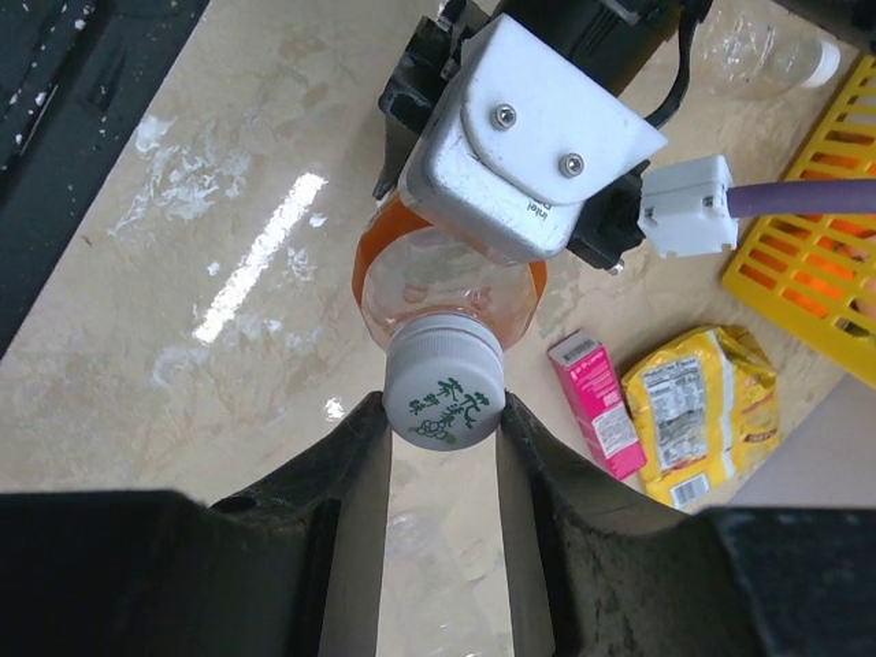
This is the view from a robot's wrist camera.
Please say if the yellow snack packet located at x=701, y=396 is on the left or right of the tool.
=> Looks like right.
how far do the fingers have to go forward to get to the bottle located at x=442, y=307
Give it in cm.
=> It's 1.9 cm.
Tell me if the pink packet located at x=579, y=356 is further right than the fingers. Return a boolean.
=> true
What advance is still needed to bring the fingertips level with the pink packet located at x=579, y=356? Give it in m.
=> About 0.178 m, forward only.
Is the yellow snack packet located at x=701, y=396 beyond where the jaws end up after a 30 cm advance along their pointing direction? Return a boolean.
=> false
